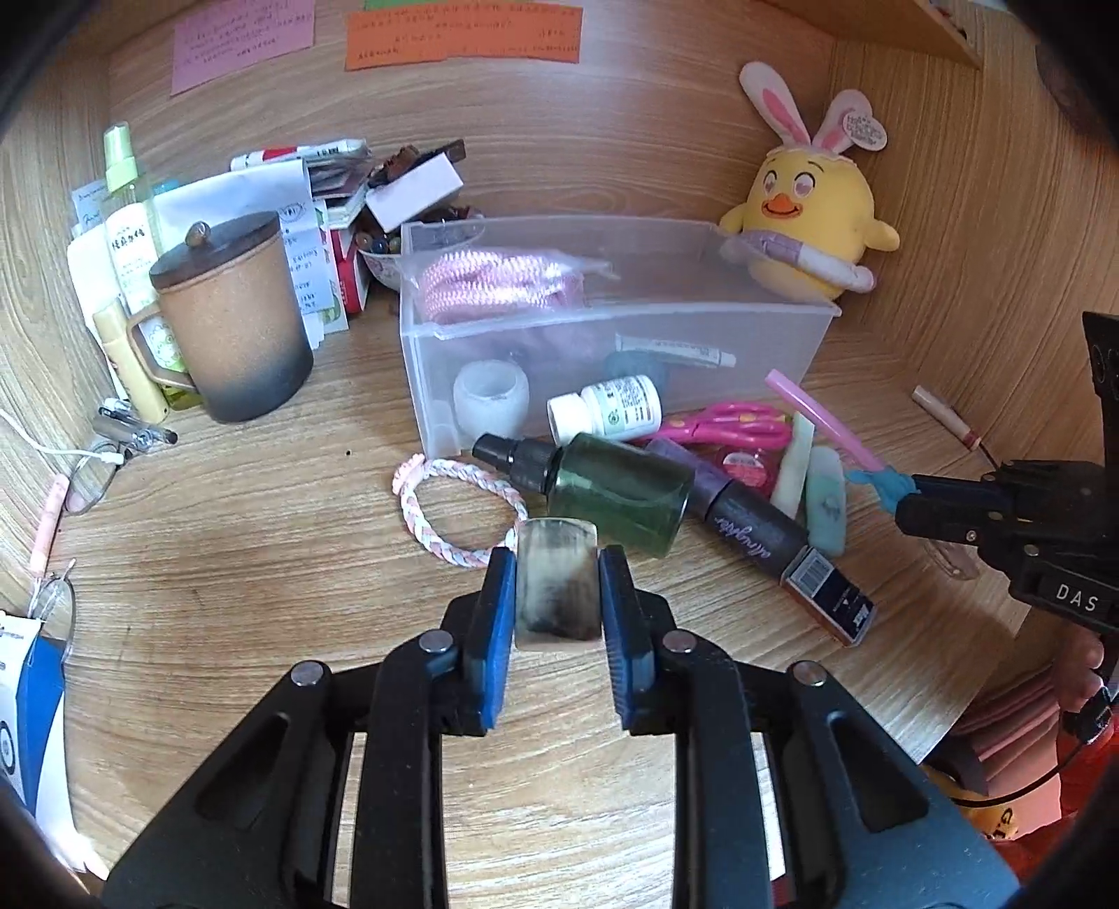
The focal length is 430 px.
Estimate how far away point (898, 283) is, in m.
0.332
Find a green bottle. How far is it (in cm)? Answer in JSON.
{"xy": [627, 490], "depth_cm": 16.1}
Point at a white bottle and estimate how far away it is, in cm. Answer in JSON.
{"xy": [615, 408], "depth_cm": 19.2}
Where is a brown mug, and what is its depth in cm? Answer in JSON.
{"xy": [227, 304], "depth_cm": 17.0}
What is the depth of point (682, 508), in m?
0.156
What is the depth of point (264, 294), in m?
0.188
